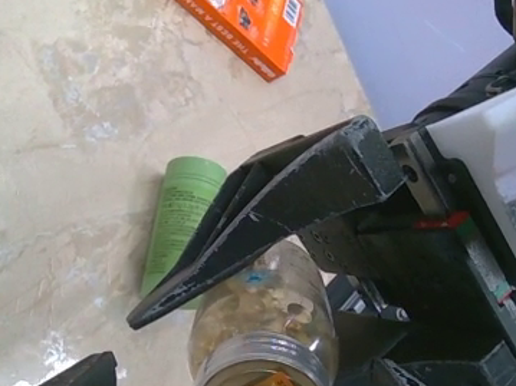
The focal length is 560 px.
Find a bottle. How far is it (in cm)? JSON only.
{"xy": [263, 345], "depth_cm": 15.6}
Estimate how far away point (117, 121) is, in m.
0.43
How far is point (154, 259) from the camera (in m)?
0.40
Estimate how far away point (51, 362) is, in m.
0.36
